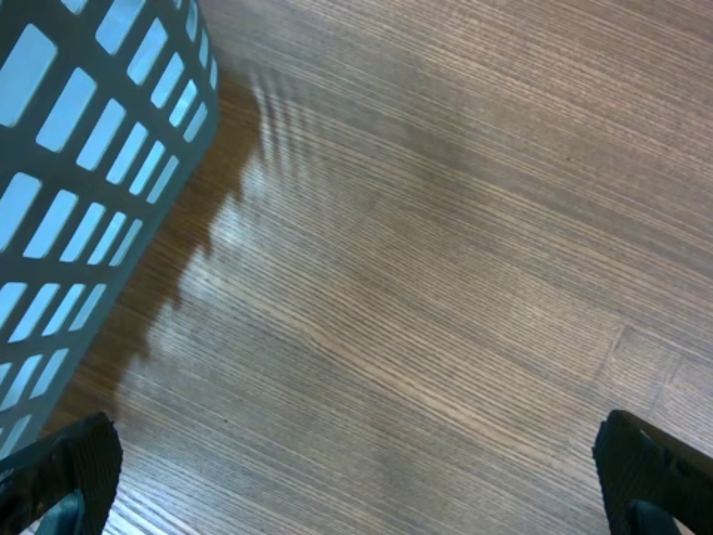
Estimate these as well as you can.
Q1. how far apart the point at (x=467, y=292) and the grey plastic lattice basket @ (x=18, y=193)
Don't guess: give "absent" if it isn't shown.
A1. Around 221 millimeters.

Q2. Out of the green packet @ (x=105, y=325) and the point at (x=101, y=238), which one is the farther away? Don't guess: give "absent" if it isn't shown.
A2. absent

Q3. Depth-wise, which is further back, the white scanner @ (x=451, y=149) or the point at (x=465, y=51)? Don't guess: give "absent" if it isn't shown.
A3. absent

